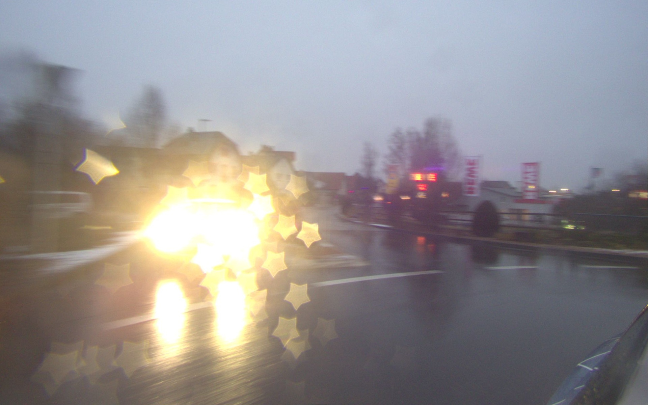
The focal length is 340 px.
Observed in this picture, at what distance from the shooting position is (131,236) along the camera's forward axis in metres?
10.8

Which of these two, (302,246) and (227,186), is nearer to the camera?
(302,246)

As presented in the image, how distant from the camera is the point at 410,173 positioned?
19673mm

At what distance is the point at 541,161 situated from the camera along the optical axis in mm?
35427

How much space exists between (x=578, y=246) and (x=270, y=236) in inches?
417

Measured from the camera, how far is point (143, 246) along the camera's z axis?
31.5 ft

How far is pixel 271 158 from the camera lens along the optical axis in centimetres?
6481

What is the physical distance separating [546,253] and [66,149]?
18.8 m

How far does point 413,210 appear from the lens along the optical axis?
71.7 ft

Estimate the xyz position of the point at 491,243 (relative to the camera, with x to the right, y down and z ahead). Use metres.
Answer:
(6.73, 1.69, 13.09)

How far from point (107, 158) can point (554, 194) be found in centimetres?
8605

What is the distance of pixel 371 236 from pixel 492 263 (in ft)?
44.9

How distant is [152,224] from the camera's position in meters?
15.6

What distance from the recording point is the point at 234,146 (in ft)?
164

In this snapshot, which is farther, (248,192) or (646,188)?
(248,192)

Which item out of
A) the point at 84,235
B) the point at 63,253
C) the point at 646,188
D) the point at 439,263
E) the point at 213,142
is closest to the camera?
the point at 63,253

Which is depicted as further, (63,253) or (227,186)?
(227,186)

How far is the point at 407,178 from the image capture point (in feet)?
61.9

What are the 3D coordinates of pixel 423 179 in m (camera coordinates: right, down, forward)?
(5.36, -0.95, 17.37)

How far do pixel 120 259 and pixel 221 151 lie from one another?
4238 cm

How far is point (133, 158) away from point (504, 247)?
54.9 feet

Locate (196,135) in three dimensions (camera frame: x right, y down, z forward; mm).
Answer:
(-18140, -8963, 49310)

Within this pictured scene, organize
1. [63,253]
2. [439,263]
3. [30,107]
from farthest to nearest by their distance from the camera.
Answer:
[439,263], [30,107], [63,253]
